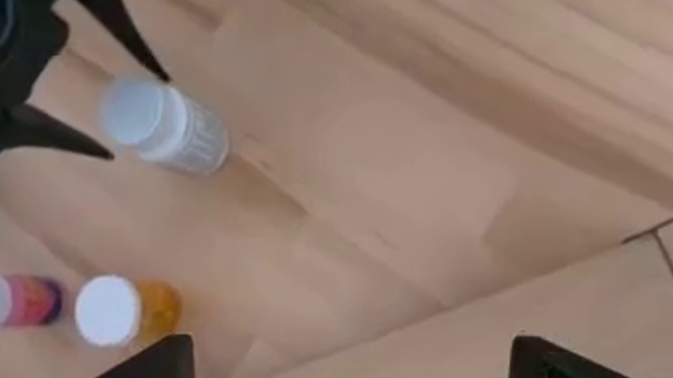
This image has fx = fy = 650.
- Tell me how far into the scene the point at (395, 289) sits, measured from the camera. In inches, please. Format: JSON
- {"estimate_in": 16.5}
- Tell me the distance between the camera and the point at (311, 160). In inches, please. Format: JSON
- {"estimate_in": 17.7}
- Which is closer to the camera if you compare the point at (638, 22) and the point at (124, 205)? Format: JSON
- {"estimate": "point at (638, 22)"}
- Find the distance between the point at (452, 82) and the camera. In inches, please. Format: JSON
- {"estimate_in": 17.2}
